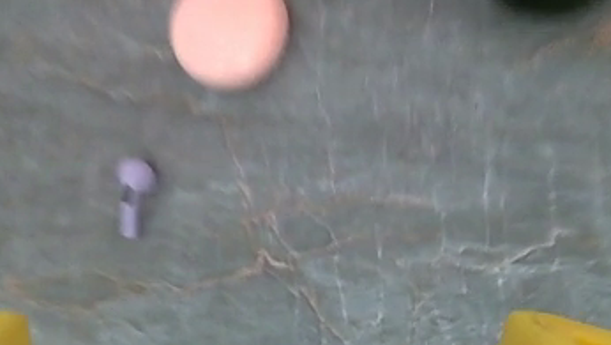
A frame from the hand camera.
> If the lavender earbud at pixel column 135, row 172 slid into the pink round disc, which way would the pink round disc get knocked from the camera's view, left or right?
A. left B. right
B
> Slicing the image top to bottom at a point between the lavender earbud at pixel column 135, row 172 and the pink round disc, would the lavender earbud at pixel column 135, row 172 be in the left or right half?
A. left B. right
A
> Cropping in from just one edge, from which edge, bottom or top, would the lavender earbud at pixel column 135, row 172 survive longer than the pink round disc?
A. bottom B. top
B
